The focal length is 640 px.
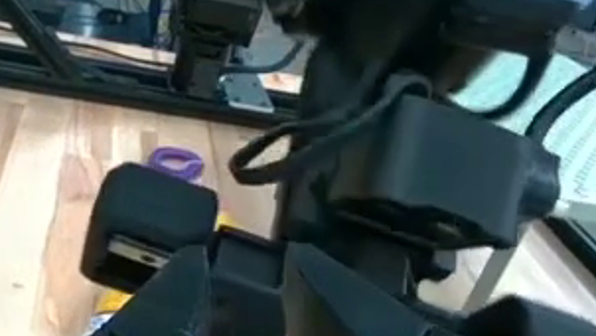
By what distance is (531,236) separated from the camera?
678mm

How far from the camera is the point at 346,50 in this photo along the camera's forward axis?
0.270 m

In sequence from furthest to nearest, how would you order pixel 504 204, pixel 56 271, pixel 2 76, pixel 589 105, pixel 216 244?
pixel 2 76 > pixel 589 105 > pixel 56 271 > pixel 216 244 > pixel 504 204

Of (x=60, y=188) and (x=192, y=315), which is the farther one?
(x=60, y=188)

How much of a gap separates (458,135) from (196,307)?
0.428 feet

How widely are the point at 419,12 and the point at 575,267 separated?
1.621 feet

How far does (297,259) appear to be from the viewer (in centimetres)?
10.3

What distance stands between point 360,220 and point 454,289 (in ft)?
1.130

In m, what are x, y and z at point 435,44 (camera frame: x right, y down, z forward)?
(0.047, -0.043, 0.233)

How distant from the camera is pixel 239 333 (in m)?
0.206

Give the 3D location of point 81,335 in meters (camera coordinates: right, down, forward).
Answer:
(-0.132, 0.102, 0.375)

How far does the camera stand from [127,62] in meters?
0.719

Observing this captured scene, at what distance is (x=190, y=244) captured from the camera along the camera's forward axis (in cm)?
20.5

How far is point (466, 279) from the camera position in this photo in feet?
1.842

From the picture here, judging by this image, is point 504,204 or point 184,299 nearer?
point 184,299

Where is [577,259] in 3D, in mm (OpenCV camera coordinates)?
(264, 89, 660)

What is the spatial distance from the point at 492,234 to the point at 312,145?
0.068 meters

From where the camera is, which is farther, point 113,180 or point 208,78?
point 208,78

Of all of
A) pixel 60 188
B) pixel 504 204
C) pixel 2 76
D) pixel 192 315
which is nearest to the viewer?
pixel 192 315

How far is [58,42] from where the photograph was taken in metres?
0.631

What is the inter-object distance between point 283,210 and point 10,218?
0.950 feet

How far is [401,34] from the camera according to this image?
236mm

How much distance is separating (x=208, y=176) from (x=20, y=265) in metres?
0.212
